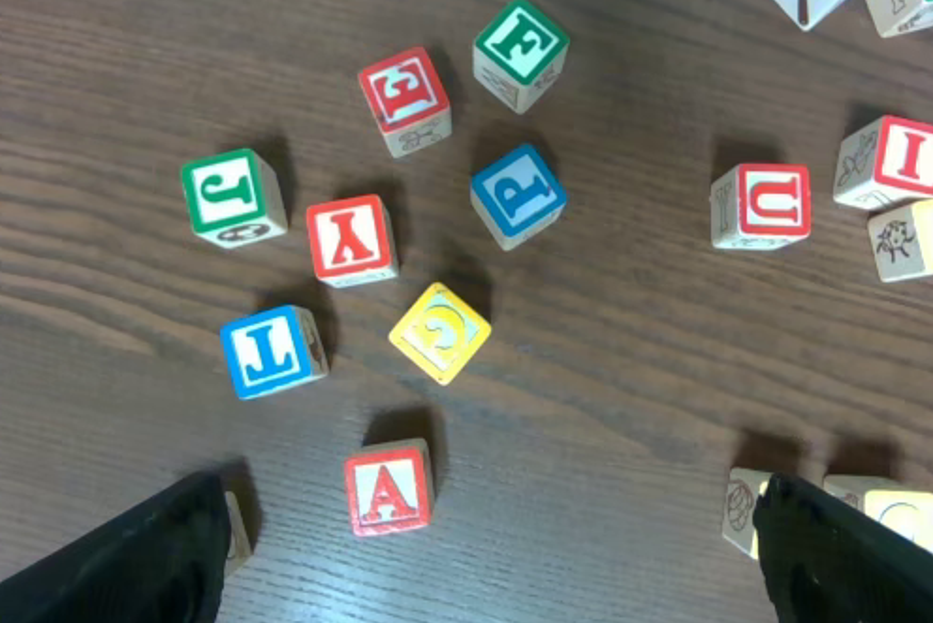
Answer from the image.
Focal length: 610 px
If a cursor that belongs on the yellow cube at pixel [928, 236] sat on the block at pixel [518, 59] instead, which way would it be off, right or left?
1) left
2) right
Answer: 1) left
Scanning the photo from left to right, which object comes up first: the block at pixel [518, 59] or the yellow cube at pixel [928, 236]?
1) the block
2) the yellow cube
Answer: 1) the block
